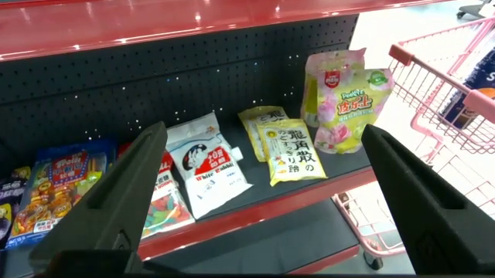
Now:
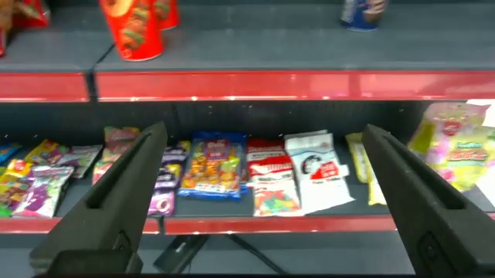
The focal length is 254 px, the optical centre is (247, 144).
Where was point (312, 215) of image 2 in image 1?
[205, 218]
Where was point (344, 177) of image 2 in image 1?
[237, 162]
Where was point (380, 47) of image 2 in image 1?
out of view
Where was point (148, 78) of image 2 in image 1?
out of view
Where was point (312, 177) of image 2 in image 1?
[197, 171]
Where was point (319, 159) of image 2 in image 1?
[205, 147]
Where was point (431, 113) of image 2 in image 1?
[312, 67]
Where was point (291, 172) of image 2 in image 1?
[169, 172]
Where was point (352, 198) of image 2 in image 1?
[249, 185]
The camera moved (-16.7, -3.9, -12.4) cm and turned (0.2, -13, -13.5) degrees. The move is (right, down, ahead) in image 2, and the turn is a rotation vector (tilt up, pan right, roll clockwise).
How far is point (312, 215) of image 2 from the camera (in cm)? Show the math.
In image 1: (205, 218)
Lens distortion: small
Without the rotation = (205, 218) rotated by (-0.2, 13, 13.5) degrees = (247, 213)
Disparity in x = 247 − 312 = -65 px
Pixels from centre = 247 − 247 = 0 px
Depth = (focal length × move right − pixels from centre × move ahead) ÷ disparity = (254 × (-16.7) − 0 × (-12.4)) ÷ (-65) = (-4241.8 − 0) ÷ (-65) = -4241.8 ÷ (-65) = 65.3 cm
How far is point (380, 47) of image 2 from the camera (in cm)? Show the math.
In image 1: out of view, so can't triangulate
Estimated depth ≈ 39.4 cm
